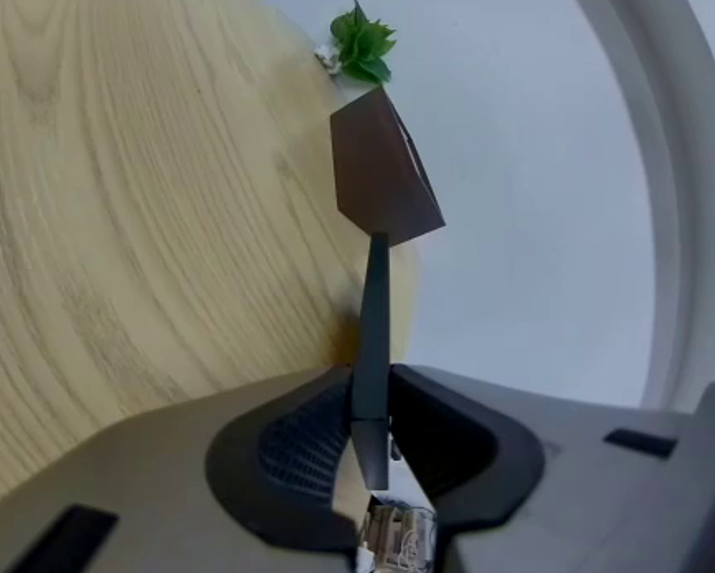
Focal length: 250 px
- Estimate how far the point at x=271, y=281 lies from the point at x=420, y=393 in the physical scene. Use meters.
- about 0.12 m
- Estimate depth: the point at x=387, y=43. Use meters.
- about 0.38 m
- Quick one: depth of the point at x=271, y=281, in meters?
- about 0.16 m
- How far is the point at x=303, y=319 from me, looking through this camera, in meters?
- about 0.18 m
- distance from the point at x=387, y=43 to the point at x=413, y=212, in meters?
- about 0.43 m
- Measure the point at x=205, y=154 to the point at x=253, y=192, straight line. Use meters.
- about 0.04 m
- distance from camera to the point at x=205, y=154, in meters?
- about 0.13 m
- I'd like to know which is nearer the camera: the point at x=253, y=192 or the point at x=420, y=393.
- the point at x=420, y=393
